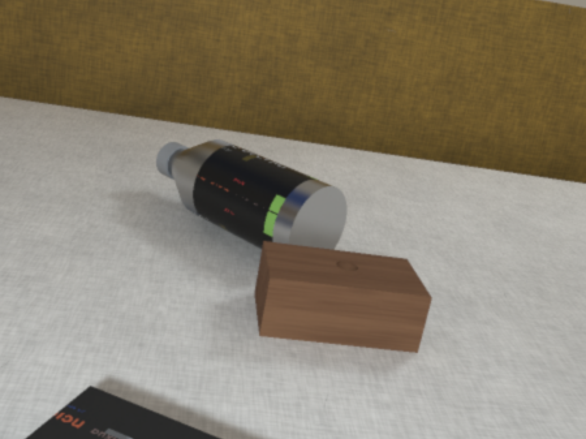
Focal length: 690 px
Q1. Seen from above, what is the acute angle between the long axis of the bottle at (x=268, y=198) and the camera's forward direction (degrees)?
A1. 52°

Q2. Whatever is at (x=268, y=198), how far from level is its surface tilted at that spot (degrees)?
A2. 58°

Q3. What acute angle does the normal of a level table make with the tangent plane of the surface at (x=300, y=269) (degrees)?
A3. 90°

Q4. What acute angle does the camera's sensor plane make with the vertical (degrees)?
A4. 20°

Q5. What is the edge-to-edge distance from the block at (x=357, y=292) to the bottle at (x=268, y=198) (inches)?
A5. 1 inch

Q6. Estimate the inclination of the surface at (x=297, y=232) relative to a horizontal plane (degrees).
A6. 89°

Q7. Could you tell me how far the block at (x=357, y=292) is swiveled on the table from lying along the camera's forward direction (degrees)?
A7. 80°

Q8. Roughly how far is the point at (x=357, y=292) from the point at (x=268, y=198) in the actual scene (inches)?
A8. 4 inches

